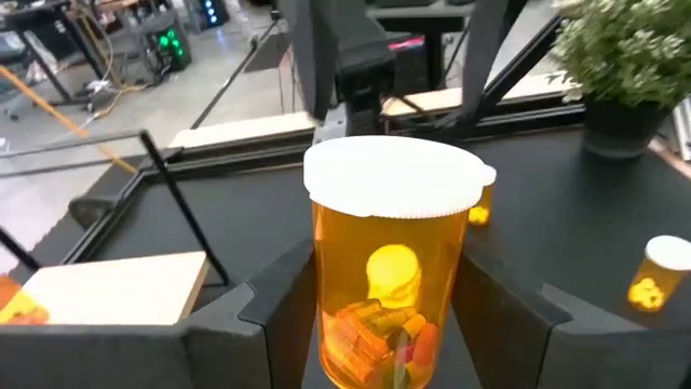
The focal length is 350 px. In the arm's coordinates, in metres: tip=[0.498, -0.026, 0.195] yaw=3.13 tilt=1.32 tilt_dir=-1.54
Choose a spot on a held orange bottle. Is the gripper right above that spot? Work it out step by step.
Held orange bottle: at (391, 277)
Going straight down, the gripper lands at: (380, 259)
Offset right in the picture ≈ 0.002 m
Offset up in the picture ≈ -0.023 m
Picture right, in the arm's axes = (cos(yaw), sin(yaw)) = (cos(3.13), sin(3.13)) = (-1.000, 0.012)
Picture up, in the arm's axes = (-sin(yaw), cos(yaw)) = (-0.012, -1.000)
Move = offset right × picture right + offset up × picture up = 0.002 × (-1.000, 0.012) + (-0.023) × (-0.012, -1.000) = (-0.002, 0.023) m
New position = tip + move = (0.498, -0.026) + (-0.002, 0.023) = (0.496, -0.003) m
Distance to move = √((-0.002)² + 0.023²) = 0.023 m
Lined up (within 0.02 m)? 0.023 ≥ 0.02, so no
